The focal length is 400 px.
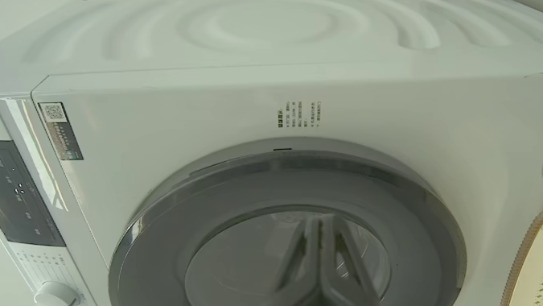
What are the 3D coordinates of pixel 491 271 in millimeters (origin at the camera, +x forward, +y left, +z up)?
(555, -338, -183)

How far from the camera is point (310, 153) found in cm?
39.0

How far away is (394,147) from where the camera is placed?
17.17 inches

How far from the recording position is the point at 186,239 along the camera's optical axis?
17.49 inches

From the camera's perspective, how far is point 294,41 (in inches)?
18.20

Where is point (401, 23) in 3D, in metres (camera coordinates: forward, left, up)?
(0.519, -0.175, 0.174)

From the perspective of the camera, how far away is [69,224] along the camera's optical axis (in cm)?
47.1

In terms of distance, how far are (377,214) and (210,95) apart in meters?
0.225

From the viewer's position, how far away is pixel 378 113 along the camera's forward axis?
411 mm

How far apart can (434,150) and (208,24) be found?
12.87 inches

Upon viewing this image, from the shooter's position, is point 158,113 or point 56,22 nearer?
point 158,113

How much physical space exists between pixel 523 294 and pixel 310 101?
0.440 m

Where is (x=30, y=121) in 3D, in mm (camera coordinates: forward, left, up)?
(400, 224, 29)

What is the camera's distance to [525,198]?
477mm

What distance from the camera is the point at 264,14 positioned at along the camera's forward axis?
0.565 meters

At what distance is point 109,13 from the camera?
2.003ft

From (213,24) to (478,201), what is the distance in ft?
1.357

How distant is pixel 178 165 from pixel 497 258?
1.536 ft

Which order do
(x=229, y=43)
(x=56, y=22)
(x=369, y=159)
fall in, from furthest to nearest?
1. (x=56, y=22)
2. (x=229, y=43)
3. (x=369, y=159)

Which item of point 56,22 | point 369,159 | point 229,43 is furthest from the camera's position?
point 56,22

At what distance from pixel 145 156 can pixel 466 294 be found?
1.699 ft

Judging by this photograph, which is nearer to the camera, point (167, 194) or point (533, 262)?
point (167, 194)

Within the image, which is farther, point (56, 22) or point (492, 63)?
point (56, 22)
